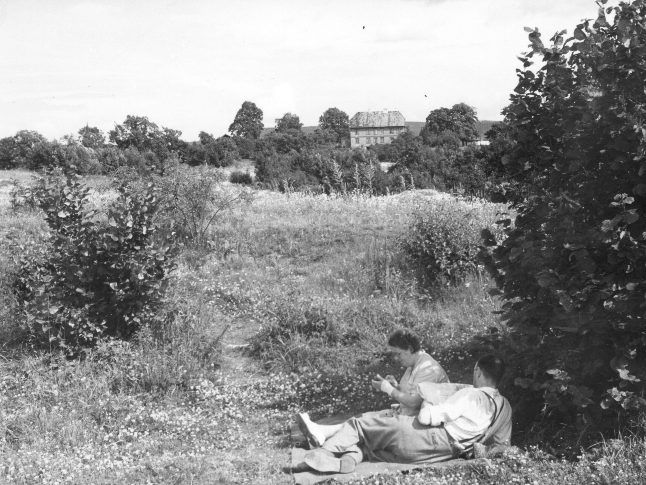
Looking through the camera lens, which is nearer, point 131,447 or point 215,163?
point 131,447

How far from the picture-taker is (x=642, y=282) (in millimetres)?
4120

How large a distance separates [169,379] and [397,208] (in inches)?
293

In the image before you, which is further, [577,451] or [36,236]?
[36,236]

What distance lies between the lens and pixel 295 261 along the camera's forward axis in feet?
32.5

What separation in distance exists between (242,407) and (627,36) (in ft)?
14.1

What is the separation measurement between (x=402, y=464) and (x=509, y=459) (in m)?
0.73

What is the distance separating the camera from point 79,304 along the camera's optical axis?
656cm

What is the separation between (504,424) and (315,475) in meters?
1.40

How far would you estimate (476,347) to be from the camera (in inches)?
252

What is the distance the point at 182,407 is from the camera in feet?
19.1

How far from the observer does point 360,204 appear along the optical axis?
42.9 ft

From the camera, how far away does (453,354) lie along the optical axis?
6389 mm

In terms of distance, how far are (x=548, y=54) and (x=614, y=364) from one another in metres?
2.21

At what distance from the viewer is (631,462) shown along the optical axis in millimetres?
4124

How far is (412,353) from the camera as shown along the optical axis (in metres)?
4.97

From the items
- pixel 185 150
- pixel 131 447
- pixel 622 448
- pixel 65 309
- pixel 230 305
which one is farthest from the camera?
pixel 185 150

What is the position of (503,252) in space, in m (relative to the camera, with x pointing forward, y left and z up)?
(4.92, -1.41, -0.08)

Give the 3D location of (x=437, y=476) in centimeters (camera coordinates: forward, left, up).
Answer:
(431, -78, -159)

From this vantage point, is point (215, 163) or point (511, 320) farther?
point (215, 163)

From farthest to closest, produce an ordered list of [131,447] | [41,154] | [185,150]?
[185,150]
[41,154]
[131,447]

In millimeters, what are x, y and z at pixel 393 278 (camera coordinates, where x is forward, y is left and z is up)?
(8259, -920, -464)

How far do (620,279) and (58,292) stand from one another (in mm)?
5154
